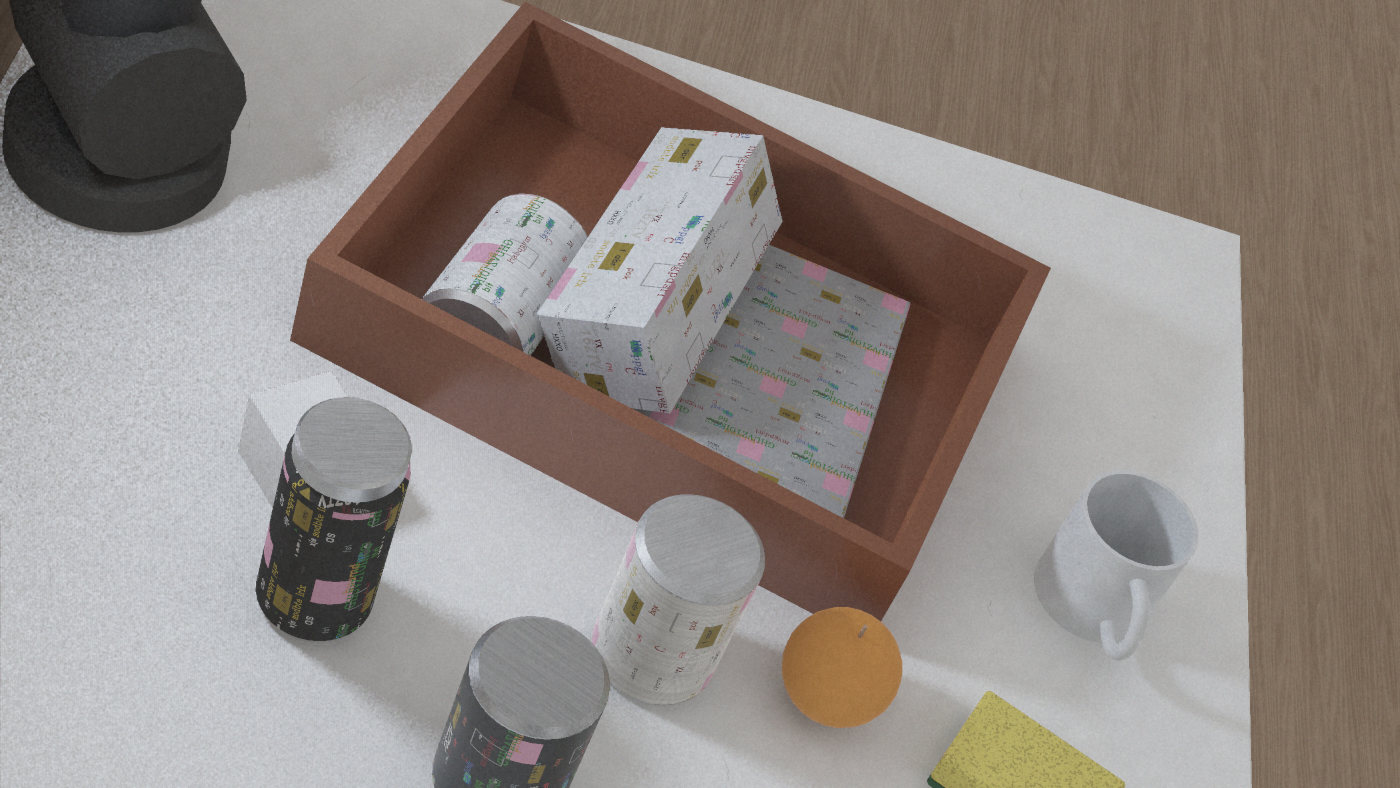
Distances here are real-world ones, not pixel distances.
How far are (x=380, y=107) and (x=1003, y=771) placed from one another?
0.623m

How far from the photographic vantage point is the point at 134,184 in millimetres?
1413

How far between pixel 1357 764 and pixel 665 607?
4.138 feet

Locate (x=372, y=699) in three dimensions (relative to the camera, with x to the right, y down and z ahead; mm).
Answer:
(-181, 168, 1264)

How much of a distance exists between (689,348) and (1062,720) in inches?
12.65

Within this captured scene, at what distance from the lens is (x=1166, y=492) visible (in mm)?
1426

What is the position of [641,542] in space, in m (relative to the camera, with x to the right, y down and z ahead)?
(-0.032, 0.081, 1.246)

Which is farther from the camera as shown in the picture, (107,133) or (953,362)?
(953,362)

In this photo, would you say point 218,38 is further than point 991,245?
No

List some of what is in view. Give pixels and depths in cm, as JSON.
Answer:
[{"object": "can", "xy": [523, 708], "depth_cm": 115.5}]

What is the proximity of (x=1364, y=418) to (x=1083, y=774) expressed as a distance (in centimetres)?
140.8

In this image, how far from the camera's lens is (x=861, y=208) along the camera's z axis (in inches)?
60.98

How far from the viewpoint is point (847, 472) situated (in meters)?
1.440

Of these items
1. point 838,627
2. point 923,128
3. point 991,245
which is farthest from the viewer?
point 923,128

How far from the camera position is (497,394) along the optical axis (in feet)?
4.497

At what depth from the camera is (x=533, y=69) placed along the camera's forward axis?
5.192 feet

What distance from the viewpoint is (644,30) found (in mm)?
2709

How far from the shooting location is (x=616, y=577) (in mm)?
1285
